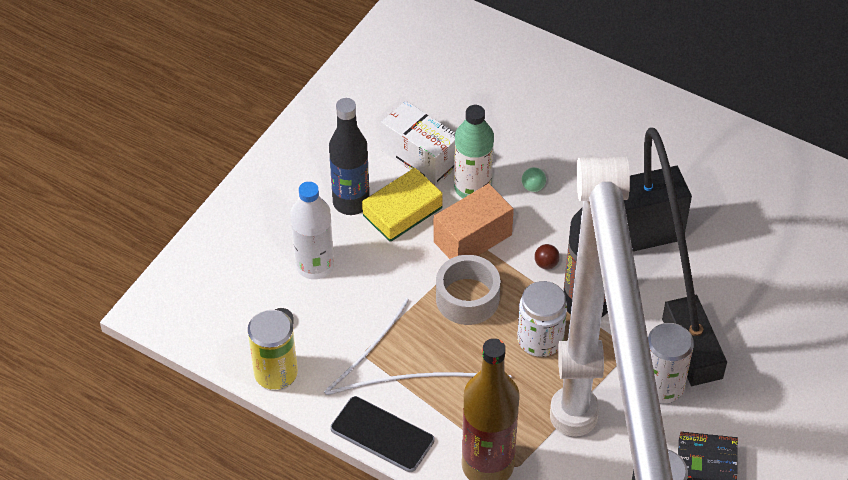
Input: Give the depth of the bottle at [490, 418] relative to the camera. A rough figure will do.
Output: Approximately 238 cm
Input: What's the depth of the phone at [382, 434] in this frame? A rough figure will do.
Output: Approximately 257 cm
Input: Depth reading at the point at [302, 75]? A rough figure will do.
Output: Approximately 397 cm
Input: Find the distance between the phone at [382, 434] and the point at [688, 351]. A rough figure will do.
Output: Approximately 46 cm
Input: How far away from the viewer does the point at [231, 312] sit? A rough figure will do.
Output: Approximately 271 cm
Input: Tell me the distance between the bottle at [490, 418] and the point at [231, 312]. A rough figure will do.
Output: Approximately 53 cm
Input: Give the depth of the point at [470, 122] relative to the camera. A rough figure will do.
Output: Approximately 272 cm
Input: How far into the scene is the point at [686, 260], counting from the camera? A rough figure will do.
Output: Approximately 252 cm
